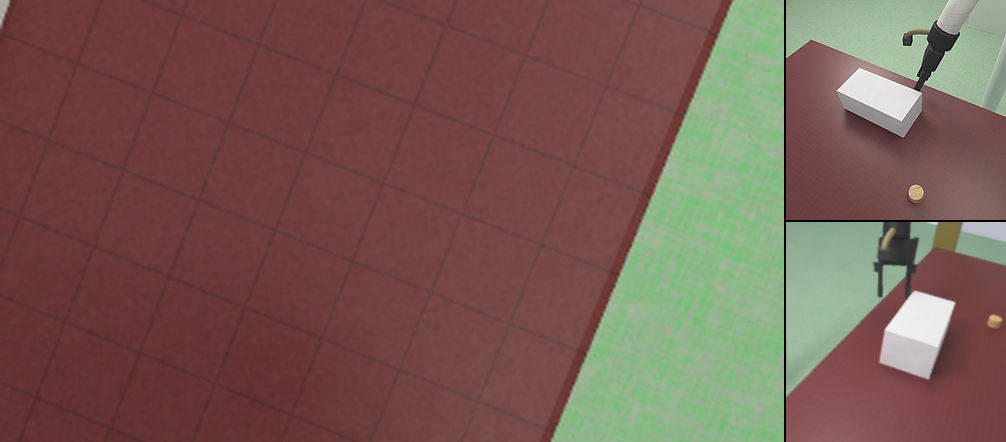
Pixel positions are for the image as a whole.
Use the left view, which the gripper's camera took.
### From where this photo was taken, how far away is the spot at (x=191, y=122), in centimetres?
That's 17.3 cm.

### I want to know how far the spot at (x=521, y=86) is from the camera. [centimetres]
The depth is 17.3 cm.

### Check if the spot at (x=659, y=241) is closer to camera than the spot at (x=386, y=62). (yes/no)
No.

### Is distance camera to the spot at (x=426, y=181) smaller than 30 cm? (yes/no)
Yes.

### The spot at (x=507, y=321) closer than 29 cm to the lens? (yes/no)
Yes.

